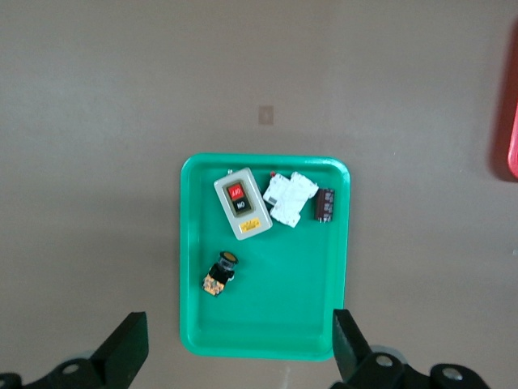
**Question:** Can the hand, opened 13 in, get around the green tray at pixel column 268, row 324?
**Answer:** yep

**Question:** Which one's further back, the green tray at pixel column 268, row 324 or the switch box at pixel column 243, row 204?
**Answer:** the green tray

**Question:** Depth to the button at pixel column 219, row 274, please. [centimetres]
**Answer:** 50.0 cm

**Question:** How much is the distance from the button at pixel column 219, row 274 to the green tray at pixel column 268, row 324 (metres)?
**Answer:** 0.127 m

